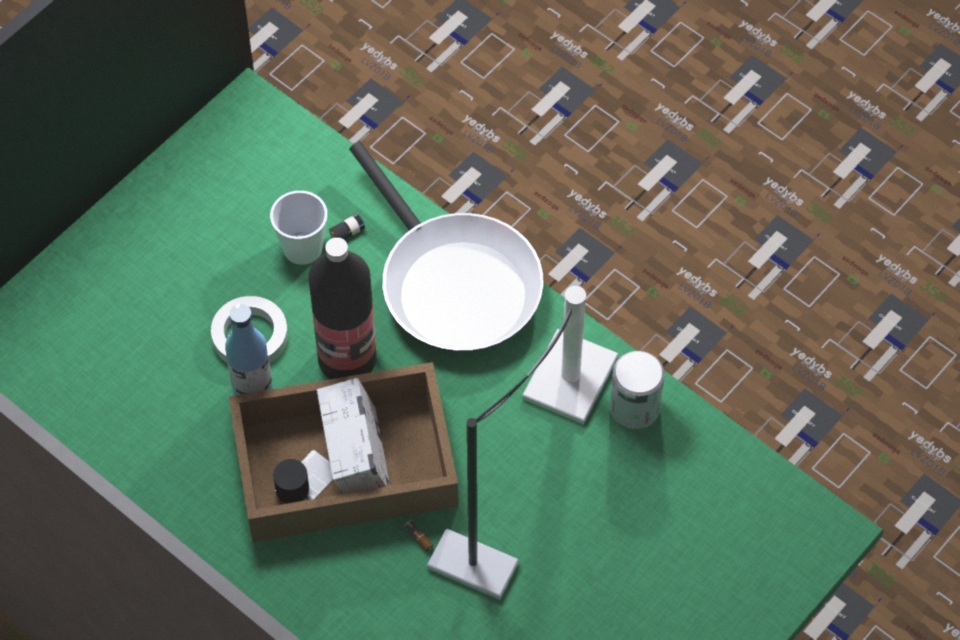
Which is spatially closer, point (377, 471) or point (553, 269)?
point (377, 471)

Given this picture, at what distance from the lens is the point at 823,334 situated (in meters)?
4.554

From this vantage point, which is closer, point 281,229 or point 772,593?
point 772,593

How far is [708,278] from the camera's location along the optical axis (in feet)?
15.138

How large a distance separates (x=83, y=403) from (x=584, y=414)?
2.428 feet

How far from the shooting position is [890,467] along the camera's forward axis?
441.6 centimetres

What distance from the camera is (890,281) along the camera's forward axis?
4.610 m

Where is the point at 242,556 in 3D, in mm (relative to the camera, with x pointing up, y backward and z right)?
(-338, -3582, -339)

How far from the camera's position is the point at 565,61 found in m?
4.864

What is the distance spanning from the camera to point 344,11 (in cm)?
492.6

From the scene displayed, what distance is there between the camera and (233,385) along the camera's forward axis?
12.011 ft

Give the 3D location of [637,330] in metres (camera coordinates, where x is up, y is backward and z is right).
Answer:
(-0.019, -4.558, 0.286)

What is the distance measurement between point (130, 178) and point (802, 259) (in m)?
1.356

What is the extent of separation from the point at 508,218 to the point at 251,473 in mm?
1180

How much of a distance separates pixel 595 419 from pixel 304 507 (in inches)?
18.14

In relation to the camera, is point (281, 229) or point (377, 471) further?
point (281, 229)

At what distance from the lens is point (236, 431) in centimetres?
359.9
